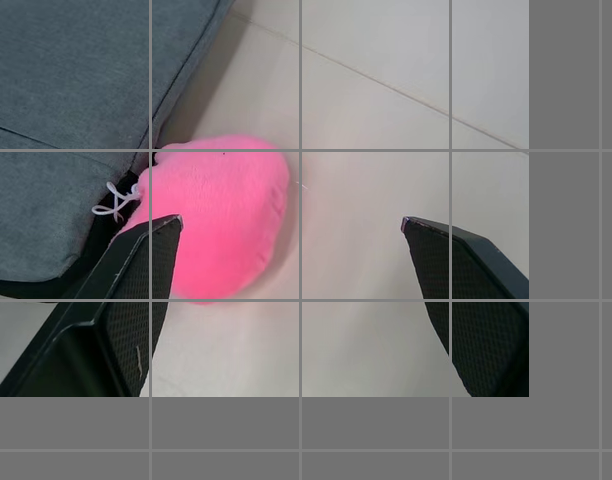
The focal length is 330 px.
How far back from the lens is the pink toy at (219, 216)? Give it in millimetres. 162 mm
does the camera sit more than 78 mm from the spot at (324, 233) yes
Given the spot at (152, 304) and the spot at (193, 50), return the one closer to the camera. the spot at (152, 304)
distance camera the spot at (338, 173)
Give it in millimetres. 202 mm
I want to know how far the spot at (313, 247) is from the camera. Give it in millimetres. 186 mm
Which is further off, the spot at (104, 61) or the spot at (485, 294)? the spot at (104, 61)
